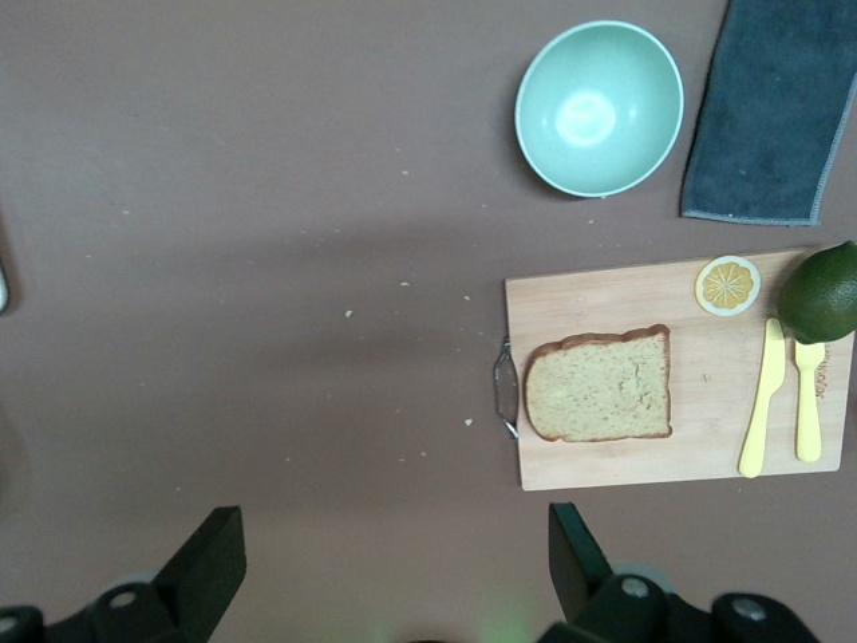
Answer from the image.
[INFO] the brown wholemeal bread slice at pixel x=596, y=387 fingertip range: 0.397 m.
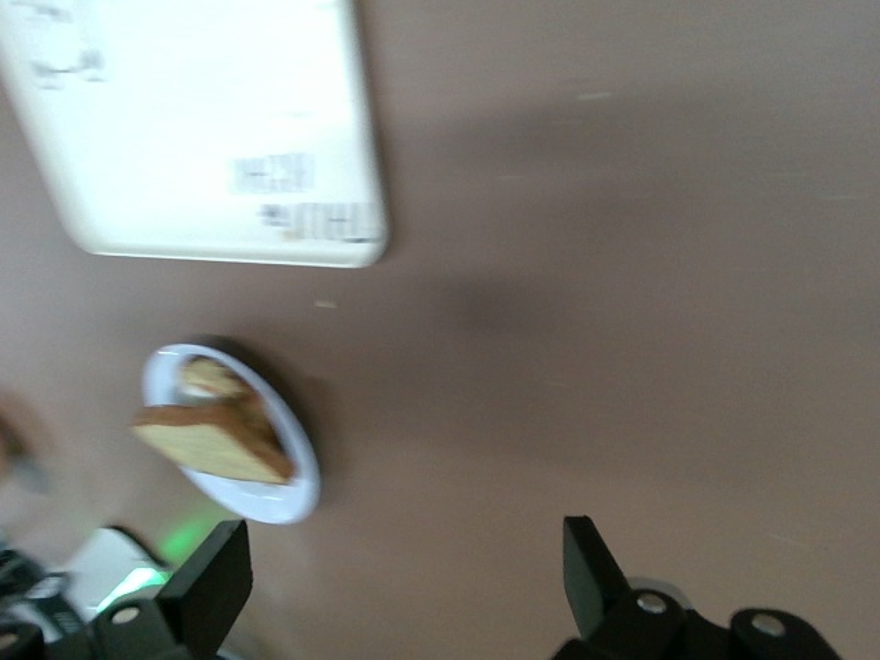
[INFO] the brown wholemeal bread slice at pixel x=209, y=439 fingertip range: 0.381 m.
